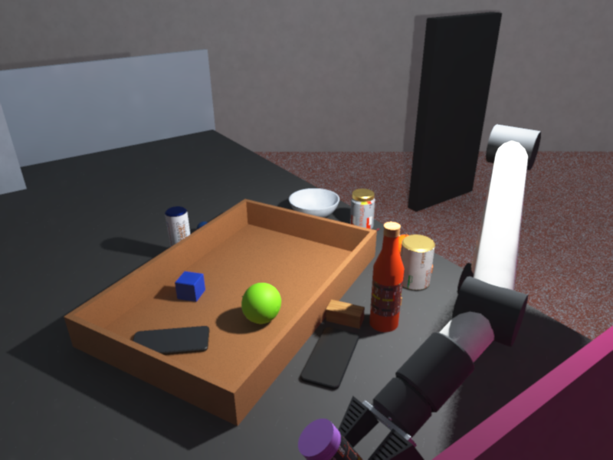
What is the distance between the camera and the block at 190,286 (cm)? Round it.

About 108 centimeters.

What distance separates the spot at 138,71 from the camera (cm)? Round it.

About 195 centimeters.

Estimate how far from the lens the can at 417,261 is. (in cm) Round it.

About 109 centimeters.

I need to know: is the phone at 175,340 nearer the camera than the spot at 133,100 is?

Yes.

How far into the scene is the spot at 268,278, counting from the camera (cm)? Round it.

About 118 centimeters.

